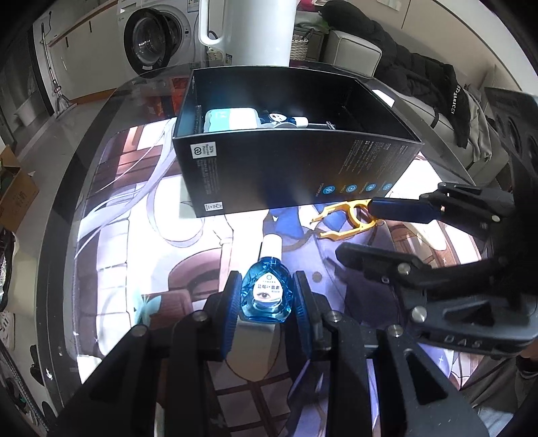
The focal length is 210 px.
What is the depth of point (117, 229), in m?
0.14
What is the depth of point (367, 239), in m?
0.15
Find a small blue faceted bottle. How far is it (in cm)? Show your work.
Location: (268, 282)
Endpoints: (244, 276), (292, 280)
Apparent span = sqrt((292 - 244)**2 + (280 - 276)**2) = 48 px
True span ~ 2.8 cm
Depth = focal length * true span / apparent span = 210 * 2.8 / 48 = 12.2 cm
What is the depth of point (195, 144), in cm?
9.3
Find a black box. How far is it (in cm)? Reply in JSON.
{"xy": [253, 169], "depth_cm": 11.8}
